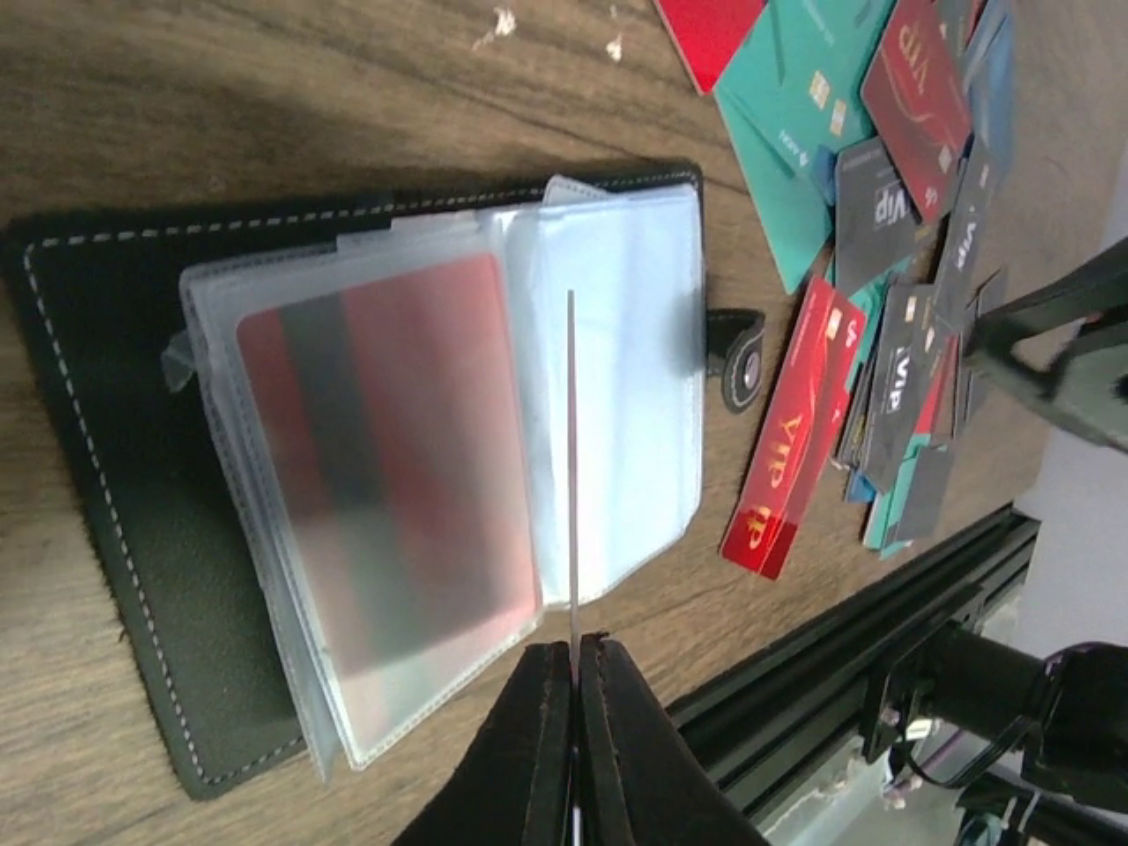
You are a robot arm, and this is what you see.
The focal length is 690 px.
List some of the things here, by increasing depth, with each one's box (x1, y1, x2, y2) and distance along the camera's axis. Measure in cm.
1. black leather card holder: [4, 162, 700, 798], 9.9 cm
2. red VIP card: [236, 254, 539, 737], 12.3 cm
3. teal card: [723, 0, 894, 183], 21.2 cm
4. teal card: [714, 74, 832, 293], 23.4 cm
5. red VIP card: [862, 0, 971, 224], 26.1 cm
6. red VIP card: [721, 277, 865, 578], 26.7 cm
7. black VIP card: [835, 137, 934, 296], 27.0 cm
8. black VIP card: [835, 354, 876, 469], 30.5 cm
9. black VIP card: [858, 284, 945, 494], 32.1 cm
10. blue card: [968, 14, 1015, 183], 32.9 cm
11. blue card: [844, 471, 878, 502], 33.1 cm
12. black VIP card: [934, 137, 996, 335], 34.8 cm
13. teal card: [864, 435, 931, 559], 35.9 cm
14. black VIP card: [885, 446, 954, 545], 39.9 cm

